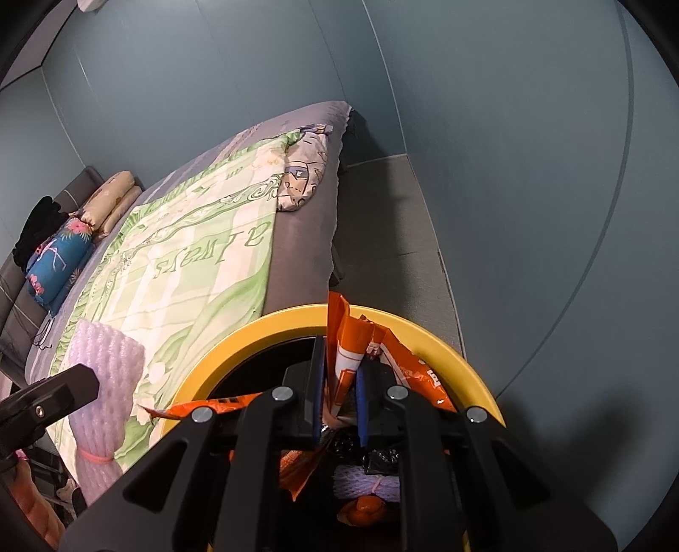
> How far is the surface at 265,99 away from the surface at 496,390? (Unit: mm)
1705
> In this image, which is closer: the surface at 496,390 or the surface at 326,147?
surface at 496,390
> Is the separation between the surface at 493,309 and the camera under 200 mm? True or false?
false
